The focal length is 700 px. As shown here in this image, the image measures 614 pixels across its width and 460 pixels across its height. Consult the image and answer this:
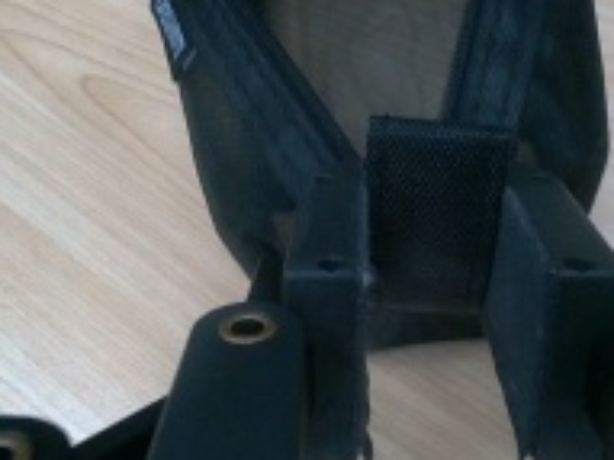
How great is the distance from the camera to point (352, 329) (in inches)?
3.02

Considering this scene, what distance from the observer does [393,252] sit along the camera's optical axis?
101 millimetres

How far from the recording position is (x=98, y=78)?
23.2cm

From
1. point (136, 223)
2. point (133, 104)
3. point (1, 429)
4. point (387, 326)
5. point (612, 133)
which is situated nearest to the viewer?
point (1, 429)

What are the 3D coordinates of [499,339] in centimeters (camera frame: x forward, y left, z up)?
(9.4, -2.6, -1.5)

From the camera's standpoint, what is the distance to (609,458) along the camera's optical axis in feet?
0.246

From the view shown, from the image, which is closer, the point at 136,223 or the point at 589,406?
the point at 589,406

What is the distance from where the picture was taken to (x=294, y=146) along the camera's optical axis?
11.8cm

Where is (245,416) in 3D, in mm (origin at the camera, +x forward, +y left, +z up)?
(61, 5, -16)

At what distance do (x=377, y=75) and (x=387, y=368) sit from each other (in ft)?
0.301

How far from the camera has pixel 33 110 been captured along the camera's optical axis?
231 mm

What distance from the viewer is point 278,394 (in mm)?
64

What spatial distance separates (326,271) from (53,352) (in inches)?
5.04

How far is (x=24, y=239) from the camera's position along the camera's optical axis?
0.204 metres

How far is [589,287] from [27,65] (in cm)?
22.1

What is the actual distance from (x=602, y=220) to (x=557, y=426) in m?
0.099

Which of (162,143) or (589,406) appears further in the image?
(162,143)

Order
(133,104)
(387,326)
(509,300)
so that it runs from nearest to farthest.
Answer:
(509,300) → (387,326) → (133,104)

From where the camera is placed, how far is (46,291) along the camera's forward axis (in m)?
0.193

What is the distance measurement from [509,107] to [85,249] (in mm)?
132

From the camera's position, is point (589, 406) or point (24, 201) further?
point (24, 201)

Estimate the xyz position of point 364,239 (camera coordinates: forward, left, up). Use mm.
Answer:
(83, -7, -1)

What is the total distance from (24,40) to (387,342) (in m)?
0.177
